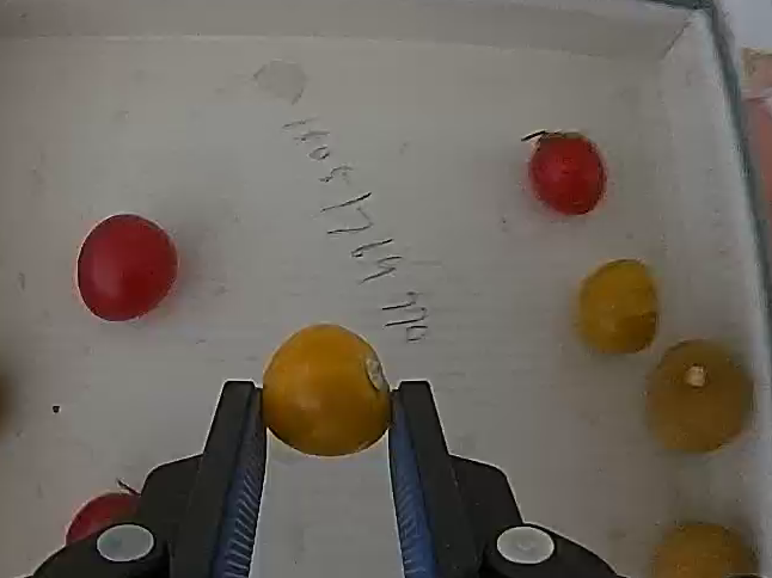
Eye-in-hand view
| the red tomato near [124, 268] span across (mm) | 22 |
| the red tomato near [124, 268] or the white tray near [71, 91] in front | red tomato |
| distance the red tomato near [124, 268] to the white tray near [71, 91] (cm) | 6 |
